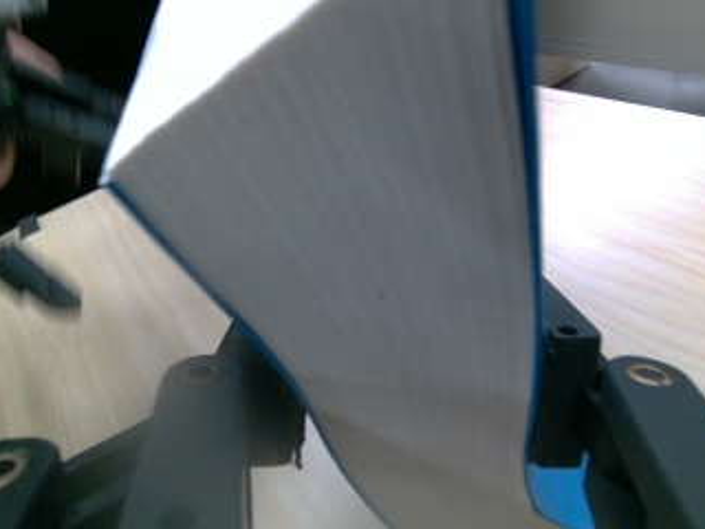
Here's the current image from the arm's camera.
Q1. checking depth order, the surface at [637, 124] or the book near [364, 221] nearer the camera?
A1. the book near [364, 221]

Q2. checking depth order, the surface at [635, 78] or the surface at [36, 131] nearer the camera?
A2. the surface at [36, 131]

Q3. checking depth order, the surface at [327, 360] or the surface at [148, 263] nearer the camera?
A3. the surface at [327, 360]

